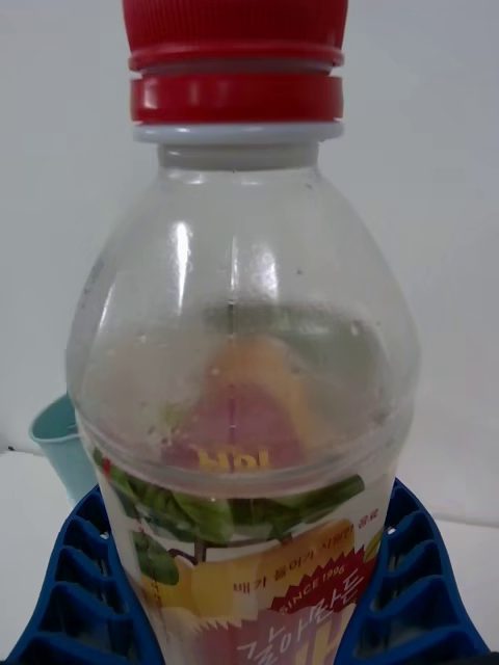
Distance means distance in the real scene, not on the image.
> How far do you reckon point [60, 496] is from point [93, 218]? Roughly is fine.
50 centimetres.
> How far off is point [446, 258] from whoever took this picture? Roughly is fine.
33 centimetres.
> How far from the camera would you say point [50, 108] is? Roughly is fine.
46 centimetres.
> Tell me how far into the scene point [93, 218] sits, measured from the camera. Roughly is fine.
50 centimetres.
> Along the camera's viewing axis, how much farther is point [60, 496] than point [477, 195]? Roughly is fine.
41 centimetres.
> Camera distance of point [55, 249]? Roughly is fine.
56 centimetres.
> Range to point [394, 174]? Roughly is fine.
33 centimetres.
